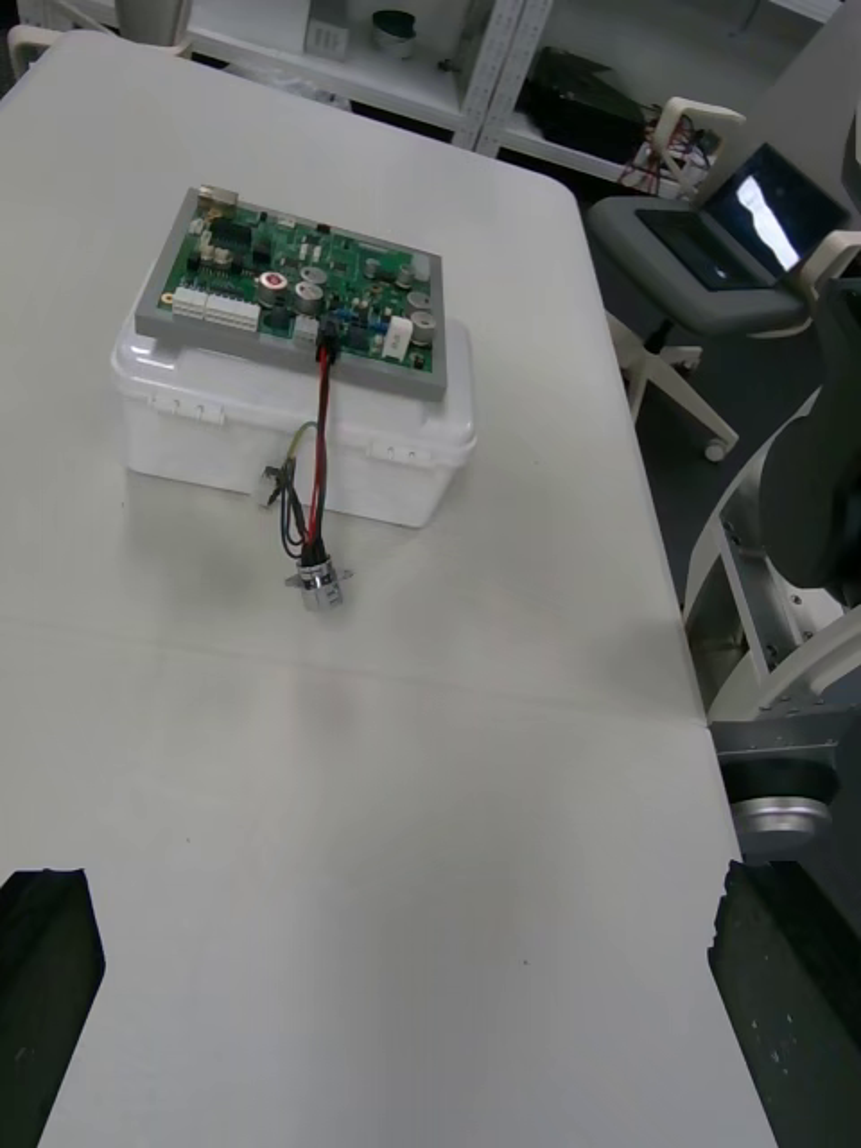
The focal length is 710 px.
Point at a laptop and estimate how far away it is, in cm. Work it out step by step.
Position in the image: (766, 217)
Endpoints: (686, 266), (796, 168)
Apparent size = sqrt((796 - 686)^2 + (266 - 168)^2) = 147 px
Physical size ≈ 36.1 cm
Depth = focal length * physical size / apparent size = 710 * 36.1 / 147 = 174.4 cm
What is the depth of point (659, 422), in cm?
204.4
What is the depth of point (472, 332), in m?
0.774
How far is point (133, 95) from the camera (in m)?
0.867
